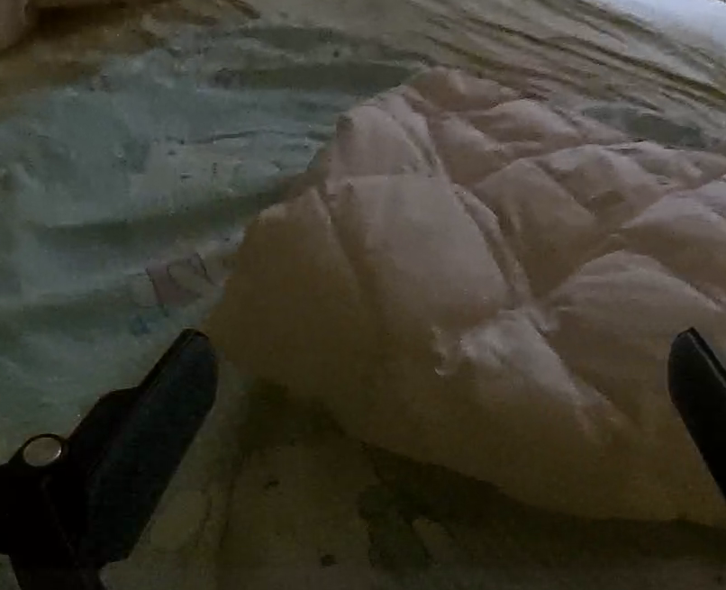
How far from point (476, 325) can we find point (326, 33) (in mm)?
488

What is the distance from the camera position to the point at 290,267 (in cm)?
20.4

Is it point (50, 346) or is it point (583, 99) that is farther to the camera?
point (583, 99)

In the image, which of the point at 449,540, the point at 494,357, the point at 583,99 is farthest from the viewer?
the point at 583,99

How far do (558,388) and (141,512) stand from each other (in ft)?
0.53

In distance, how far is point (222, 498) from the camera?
232 mm

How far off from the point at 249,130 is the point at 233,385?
0.26 m

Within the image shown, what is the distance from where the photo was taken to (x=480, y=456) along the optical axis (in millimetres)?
214

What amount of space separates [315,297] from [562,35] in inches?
28.35

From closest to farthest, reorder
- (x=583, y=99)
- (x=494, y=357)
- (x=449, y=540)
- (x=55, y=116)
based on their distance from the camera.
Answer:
(x=494, y=357)
(x=449, y=540)
(x=55, y=116)
(x=583, y=99)

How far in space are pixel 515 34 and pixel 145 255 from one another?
61.0 centimetres

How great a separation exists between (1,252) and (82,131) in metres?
0.16

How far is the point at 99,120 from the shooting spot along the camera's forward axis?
0.43 meters

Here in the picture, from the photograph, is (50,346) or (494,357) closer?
(494,357)

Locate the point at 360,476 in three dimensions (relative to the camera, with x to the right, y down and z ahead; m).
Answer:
(-0.003, 0.086, 0.253)

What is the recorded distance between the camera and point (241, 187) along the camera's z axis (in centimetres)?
38.3

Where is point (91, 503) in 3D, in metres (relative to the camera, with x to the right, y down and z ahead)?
(-0.039, 0.031, 0.069)

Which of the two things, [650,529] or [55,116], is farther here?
[55,116]

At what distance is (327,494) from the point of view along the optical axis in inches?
9.64

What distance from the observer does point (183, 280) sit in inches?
12.07

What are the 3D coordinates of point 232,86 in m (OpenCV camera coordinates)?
(-0.131, -0.195, 0.501)

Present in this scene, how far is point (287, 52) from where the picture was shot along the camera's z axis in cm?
55.4

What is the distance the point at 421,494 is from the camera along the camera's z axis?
0.820 ft
